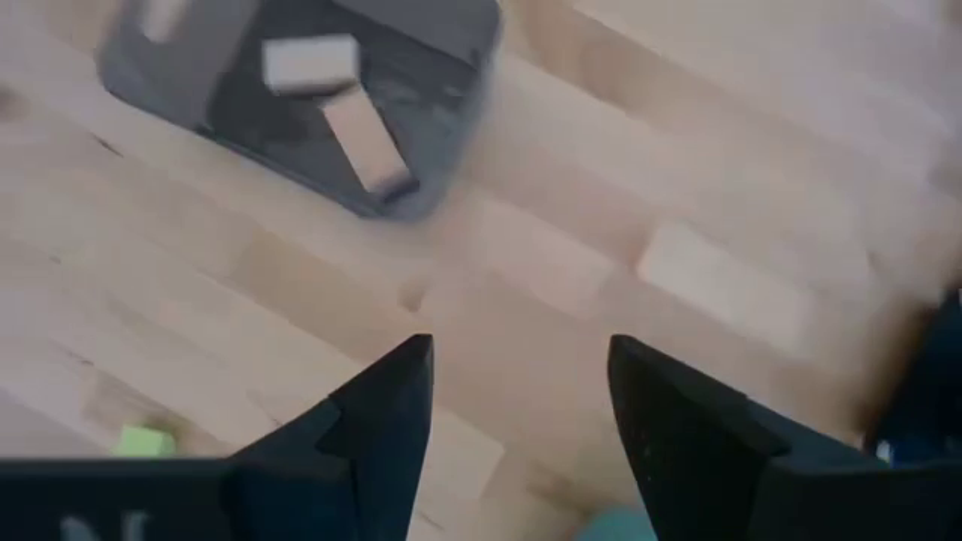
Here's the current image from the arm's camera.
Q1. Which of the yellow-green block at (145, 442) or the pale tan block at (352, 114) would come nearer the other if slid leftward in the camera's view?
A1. The pale tan block

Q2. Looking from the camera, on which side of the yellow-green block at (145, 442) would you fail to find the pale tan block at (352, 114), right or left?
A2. Left

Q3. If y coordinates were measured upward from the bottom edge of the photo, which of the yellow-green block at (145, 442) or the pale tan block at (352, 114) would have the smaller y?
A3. The yellow-green block

